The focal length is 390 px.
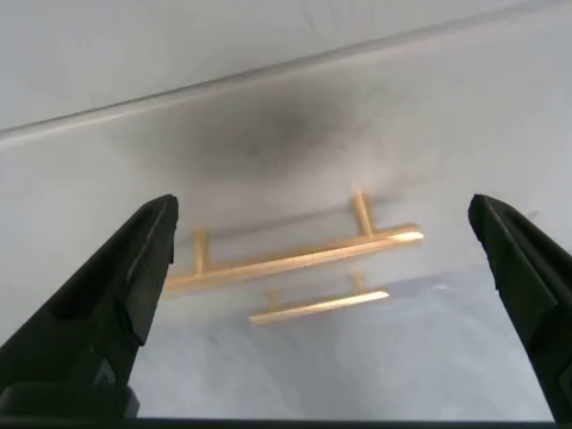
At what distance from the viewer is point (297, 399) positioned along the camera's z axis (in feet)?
2.037

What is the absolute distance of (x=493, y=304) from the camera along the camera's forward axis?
0.608m

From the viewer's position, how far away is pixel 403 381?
23.60 inches

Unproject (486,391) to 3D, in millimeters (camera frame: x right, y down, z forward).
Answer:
(302, 266, 571)

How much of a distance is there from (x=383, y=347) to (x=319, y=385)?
11.8 cm

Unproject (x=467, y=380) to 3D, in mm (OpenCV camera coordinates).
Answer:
(278, 254, 582)

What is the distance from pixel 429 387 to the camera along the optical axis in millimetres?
589

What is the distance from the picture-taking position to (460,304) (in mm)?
620

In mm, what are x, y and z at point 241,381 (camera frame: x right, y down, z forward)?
(-73, 279, 648)

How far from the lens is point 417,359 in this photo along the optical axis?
1.987ft

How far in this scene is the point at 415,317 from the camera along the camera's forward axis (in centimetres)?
62.7

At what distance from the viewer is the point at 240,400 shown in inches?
25.18

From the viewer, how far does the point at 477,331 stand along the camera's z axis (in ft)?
1.977
